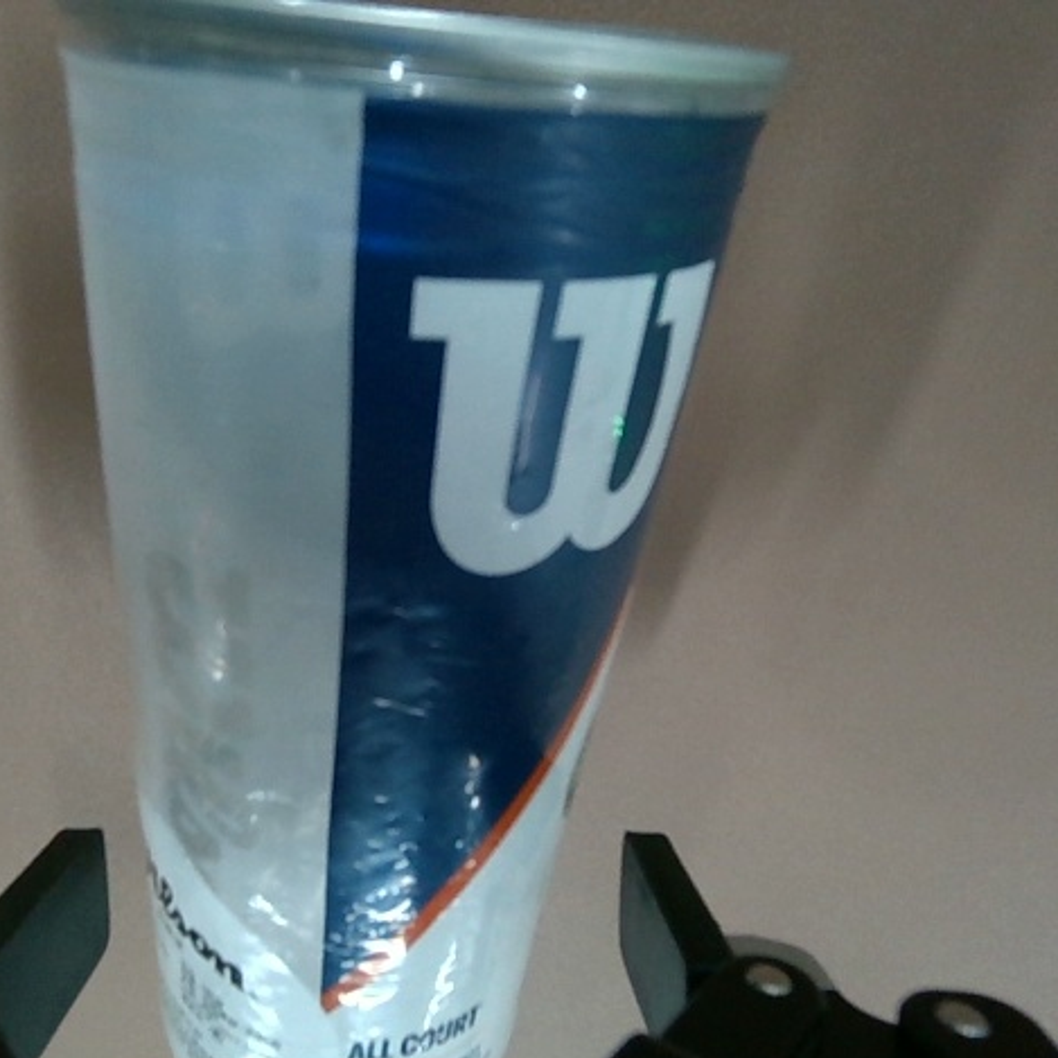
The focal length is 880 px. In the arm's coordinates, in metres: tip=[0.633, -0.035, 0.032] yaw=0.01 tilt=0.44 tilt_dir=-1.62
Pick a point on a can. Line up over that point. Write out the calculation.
Can: at (434, 495)
Spot straight below the gripper: (362, 881)
Offset right in the image ≈ 0.014 m
Offset up in the image ≈ 0.099 m
Image right, in the arm's axes = (cos(yaw), sin(yaw)) = (cos(0.01), sin(0.01)) = (1.000, 0.010)
Image up, in the arm's axes = (-sin(yaw), cos(yaw)) = (-0.010, 1.000)
Move = offset right × image right + offset up × image up = 0.014 × (1.000, 0.010) + 0.099 × (-0.010, 1.000) = (0.013, 0.099) m
Goal = tip + move = (0.633, -0.035) + (0.013, 0.099) = (0.646, 0.064) m
Length of the move = √(0.013² + 0.099²) = 0.100 m
Lined up already (within 0.02 m)? 0.100 ≥ 0.02, so no
